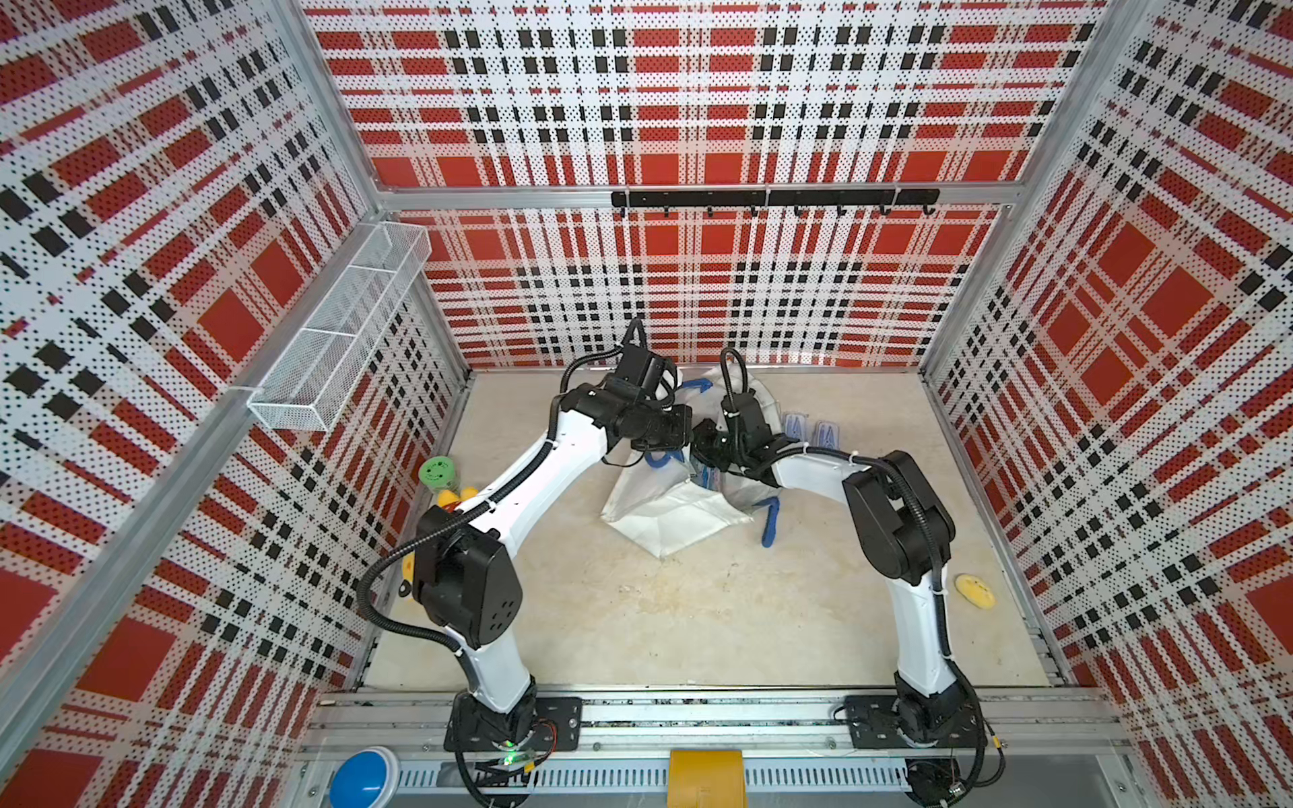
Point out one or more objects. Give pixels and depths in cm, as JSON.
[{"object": "white wire mesh basket", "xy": [305, 388], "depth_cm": 69.5}, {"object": "black hook rail", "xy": [709, 199], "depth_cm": 88.5}, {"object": "blue round button", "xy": [373, 767], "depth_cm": 70.2}, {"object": "green round toy", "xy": [438, 472], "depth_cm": 99.5}]
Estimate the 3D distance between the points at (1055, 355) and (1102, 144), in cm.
33.1
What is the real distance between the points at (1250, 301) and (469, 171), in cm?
112.7
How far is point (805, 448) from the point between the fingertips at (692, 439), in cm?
20.7
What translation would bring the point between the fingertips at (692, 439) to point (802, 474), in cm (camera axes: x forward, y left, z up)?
-14.2, -15.0, -4.3
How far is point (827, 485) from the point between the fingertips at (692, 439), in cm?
26.0
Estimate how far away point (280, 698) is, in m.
0.70
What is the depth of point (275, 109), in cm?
70.8
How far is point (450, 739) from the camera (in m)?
0.73
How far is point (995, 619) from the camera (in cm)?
85.4
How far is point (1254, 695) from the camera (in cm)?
57.4
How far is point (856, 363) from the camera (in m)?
1.27
